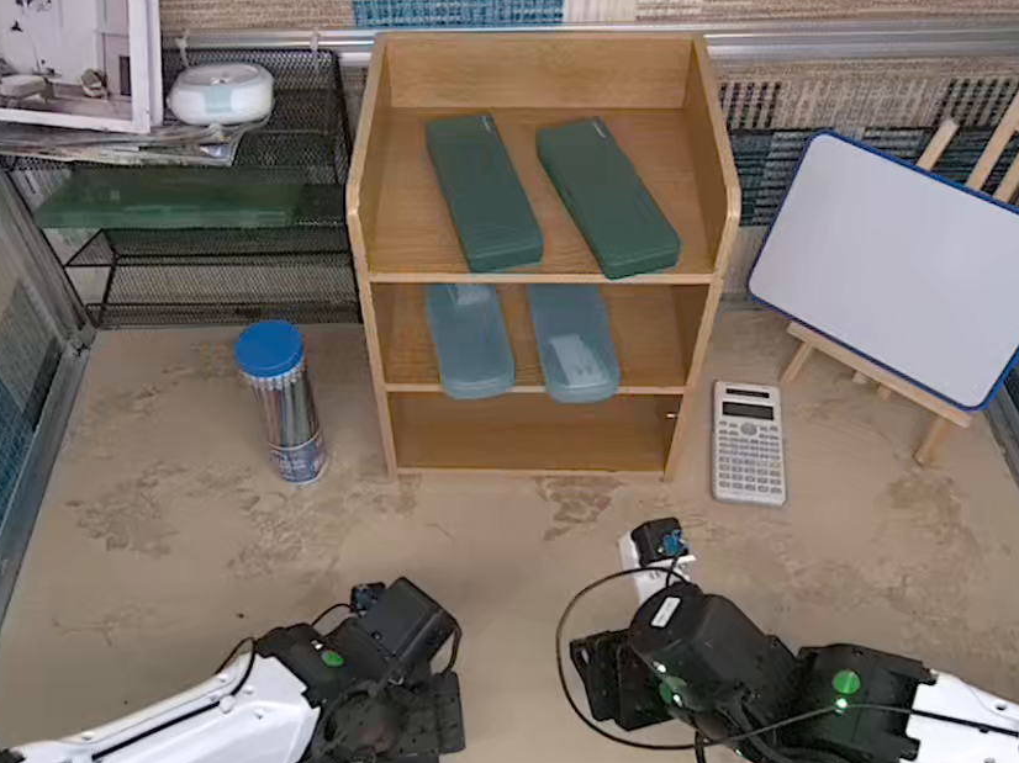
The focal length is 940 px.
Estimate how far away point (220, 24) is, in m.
0.953
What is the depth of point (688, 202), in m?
0.875
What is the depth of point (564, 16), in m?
0.960
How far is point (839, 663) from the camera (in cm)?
56.4
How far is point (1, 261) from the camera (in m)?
1.109
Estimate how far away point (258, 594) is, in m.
0.971
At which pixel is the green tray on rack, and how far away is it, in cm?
(88, 194), 101.2 cm
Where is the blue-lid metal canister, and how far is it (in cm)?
(269, 355), 92.0 cm
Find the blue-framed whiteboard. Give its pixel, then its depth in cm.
(952, 285), 94.4 cm
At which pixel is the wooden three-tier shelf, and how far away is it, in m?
(553, 218), 0.869 m
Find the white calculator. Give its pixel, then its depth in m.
(749, 420), 1.097 m
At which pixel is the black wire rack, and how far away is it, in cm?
(117, 275), 118.6 cm
